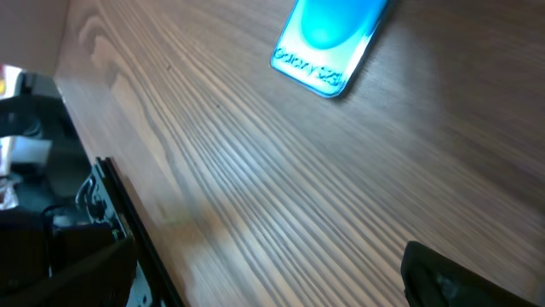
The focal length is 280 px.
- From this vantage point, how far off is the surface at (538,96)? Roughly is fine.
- 13 centimeters
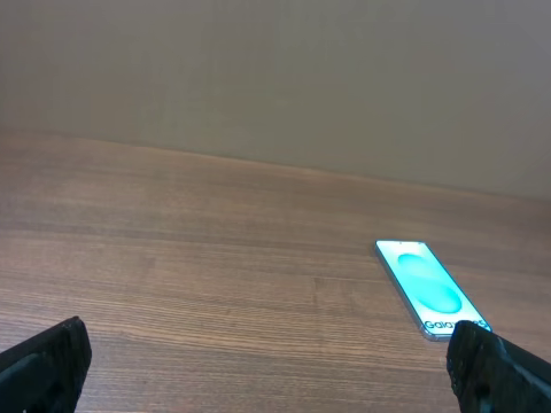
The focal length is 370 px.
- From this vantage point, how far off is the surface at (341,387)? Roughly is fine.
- 28 centimeters
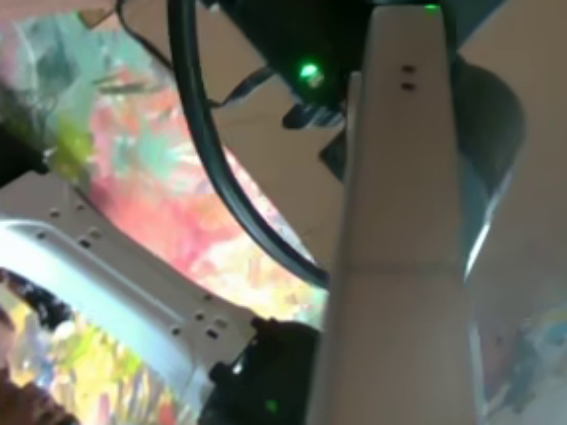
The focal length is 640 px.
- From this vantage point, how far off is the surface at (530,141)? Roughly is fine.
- 94 centimeters
